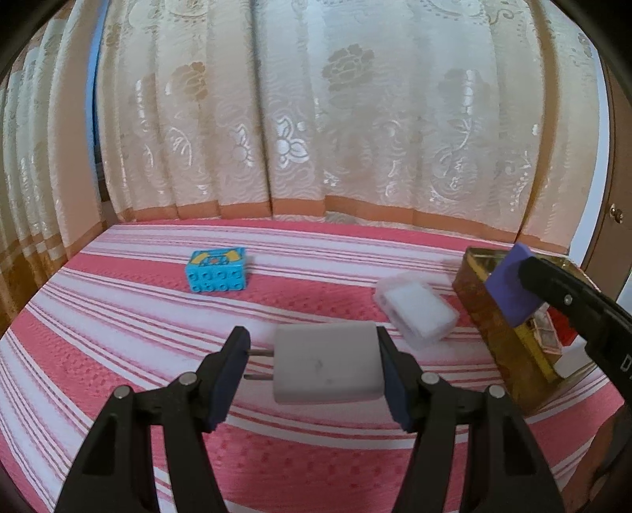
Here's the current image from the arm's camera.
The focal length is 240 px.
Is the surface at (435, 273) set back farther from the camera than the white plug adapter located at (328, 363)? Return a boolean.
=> True
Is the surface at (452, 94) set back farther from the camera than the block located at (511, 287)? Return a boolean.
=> True
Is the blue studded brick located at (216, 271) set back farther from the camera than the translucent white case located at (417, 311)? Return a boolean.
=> True
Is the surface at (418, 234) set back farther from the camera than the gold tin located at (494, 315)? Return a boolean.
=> True
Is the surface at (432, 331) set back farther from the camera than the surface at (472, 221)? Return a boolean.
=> False
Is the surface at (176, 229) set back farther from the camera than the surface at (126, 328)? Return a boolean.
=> True
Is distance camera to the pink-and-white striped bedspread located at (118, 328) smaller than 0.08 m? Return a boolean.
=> False
